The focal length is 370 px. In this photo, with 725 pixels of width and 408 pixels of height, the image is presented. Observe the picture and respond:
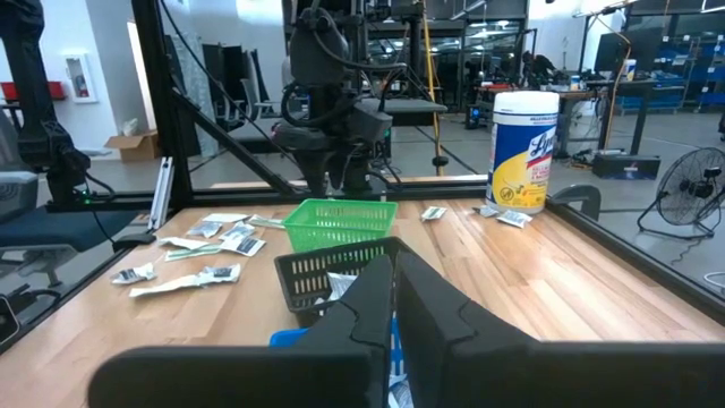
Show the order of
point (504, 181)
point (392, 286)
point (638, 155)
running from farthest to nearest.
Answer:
point (638, 155), point (504, 181), point (392, 286)

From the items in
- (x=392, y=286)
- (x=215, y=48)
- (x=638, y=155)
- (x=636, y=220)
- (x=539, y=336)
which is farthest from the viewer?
(x=215, y=48)

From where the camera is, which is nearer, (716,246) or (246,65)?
(716,246)

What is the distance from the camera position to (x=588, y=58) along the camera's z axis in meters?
3.998

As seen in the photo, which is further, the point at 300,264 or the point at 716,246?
the point at 716,246

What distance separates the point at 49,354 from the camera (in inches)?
13.67

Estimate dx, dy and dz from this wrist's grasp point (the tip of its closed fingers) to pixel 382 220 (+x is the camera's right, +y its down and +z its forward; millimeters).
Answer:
(23, 5, 481)

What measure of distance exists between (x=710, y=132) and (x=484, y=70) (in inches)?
97.63

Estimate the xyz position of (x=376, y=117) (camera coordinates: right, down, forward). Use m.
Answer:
(0.020, -0.117, 0.486)

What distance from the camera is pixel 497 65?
4273mm

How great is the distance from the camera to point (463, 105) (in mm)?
4407

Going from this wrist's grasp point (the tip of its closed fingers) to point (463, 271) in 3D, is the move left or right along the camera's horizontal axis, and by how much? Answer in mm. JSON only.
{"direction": "right", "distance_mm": 124}

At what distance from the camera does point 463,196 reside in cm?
77.5

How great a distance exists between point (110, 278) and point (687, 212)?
259.9 cm

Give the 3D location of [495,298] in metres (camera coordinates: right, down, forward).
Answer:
(0.155, 0.107, 0.421)

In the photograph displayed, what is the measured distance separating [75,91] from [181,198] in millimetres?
4139

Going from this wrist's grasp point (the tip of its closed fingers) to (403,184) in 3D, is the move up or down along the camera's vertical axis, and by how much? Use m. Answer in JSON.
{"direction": "up", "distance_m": 0.066}

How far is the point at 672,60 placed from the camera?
13.743 ft

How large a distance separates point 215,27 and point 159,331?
422.5cm

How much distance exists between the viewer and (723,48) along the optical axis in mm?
4089

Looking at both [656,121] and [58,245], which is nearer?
[58,245]

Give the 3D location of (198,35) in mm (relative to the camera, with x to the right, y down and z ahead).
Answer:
(-1717, -1795, 3850)

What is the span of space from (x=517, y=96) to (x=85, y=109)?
15.106 ft

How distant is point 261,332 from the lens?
0.372 meters

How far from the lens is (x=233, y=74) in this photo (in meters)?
3.859

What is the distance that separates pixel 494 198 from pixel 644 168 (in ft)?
10.484

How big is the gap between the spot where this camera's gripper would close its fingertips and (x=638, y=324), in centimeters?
38.8
